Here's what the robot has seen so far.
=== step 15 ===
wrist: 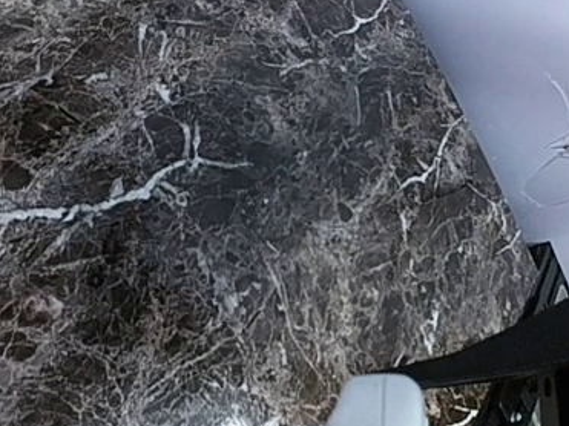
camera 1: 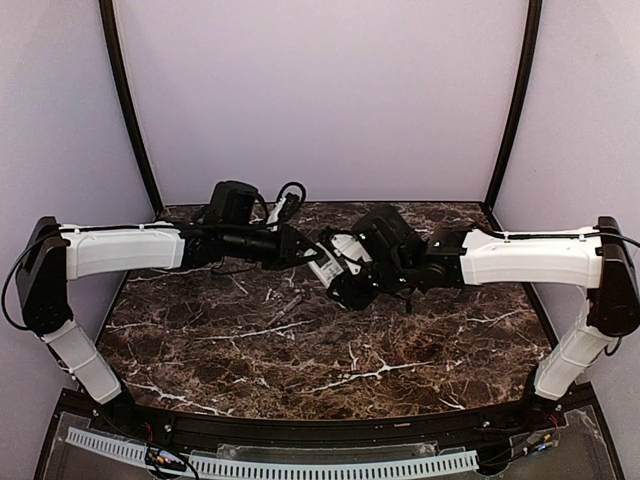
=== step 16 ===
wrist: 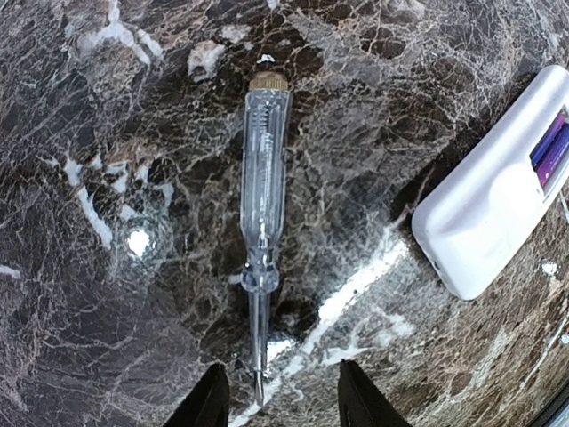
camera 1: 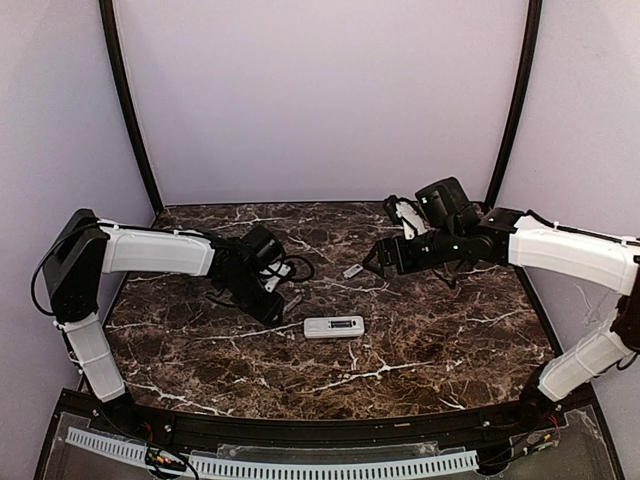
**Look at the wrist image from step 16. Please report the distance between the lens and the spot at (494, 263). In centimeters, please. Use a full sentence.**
From the lens, the spot at (494, 263) is about 10 cm away.

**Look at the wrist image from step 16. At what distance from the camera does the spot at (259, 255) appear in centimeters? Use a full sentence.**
The camera is separated from the spot at (259, 255) by 10 cm.

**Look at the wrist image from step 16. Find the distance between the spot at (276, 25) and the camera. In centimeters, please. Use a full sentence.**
The camera sees the spot at (276, 25) at a depth of 10 cm.

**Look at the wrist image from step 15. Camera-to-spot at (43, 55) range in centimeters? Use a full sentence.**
Judging by eye, the spot at (43, 55) is 27 cm from the camera.

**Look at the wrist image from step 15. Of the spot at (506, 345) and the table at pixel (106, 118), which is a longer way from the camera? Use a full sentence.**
Of the two, the spot at (506, 345) and the table at pixel (106, 118), the farther is the table at pixel (106, 118).

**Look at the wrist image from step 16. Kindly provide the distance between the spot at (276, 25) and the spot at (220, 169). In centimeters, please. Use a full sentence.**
The vector from the spot at (276, 25) to the spot at (220, 169) has a length of 6 cm.

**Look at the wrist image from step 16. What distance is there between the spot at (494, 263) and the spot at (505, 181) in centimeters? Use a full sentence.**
The spot at (505, 181) lies at a distance from the spot at (494, 263) of about 3 cm.

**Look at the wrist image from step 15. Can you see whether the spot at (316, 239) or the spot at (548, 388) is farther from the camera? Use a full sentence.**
Out of the spot at (316, 239) and the spot at (548, 388), the one further from the camera is the spot at (316, 239).

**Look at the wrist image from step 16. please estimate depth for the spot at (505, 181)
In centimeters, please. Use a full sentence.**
The camera sees the spot at (505, 181) at a depth of 10 cm.

